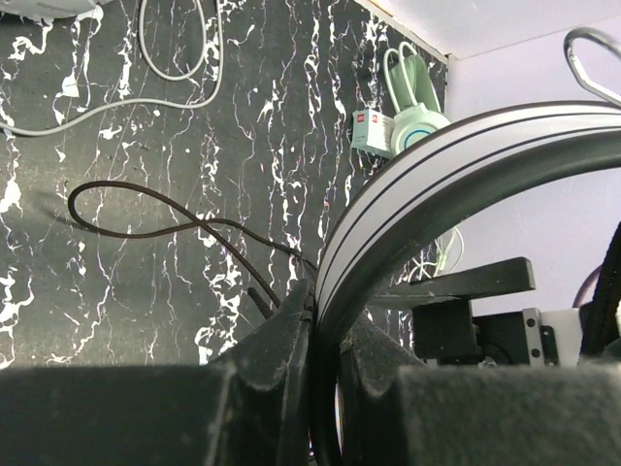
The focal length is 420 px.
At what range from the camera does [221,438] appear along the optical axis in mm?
33

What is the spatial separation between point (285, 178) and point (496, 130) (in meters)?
0.484

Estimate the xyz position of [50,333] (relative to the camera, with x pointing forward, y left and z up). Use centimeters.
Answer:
(38.0, 23.0, -8.9)

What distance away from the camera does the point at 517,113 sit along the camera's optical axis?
0.096 m

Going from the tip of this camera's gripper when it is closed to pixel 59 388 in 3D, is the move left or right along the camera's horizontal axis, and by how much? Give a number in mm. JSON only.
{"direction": "left", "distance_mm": 25}

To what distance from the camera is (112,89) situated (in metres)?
0.411

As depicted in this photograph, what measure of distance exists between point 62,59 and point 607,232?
0.812 metres

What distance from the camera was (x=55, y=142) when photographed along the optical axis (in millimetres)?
380

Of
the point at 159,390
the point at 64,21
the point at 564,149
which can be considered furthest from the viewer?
the point at 64,21

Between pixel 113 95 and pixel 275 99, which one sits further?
pixel 275 99

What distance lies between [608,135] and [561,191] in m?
0.781

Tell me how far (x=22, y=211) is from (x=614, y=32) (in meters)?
0.906

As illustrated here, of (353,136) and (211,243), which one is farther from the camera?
(353,136)

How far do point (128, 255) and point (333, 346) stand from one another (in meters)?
0.382

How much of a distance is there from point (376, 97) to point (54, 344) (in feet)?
1.873

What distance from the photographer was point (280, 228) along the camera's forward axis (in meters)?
0.563

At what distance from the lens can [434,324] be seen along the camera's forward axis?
1.035 ft

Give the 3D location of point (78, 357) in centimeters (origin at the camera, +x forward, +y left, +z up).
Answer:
(39.7, 21.6, -11.6)

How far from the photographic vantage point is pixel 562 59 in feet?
2.484

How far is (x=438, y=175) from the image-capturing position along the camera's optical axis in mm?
91

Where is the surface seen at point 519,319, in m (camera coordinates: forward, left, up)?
(0.283, -0.146, -0.060)

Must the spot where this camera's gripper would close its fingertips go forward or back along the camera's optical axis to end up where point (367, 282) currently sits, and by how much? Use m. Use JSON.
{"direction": "back", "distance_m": 0.059}

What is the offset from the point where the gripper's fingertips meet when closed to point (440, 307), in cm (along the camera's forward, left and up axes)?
(16.5, -9.4, -3.7)

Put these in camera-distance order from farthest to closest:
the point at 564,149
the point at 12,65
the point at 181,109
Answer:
1. the point at 181,109
2. the point at 12,65
3. the point at 564,149

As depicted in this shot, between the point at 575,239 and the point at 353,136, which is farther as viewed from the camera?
the point at 575,239

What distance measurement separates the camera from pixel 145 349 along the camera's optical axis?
1.444ft

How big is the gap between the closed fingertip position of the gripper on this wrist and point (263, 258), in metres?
0.401
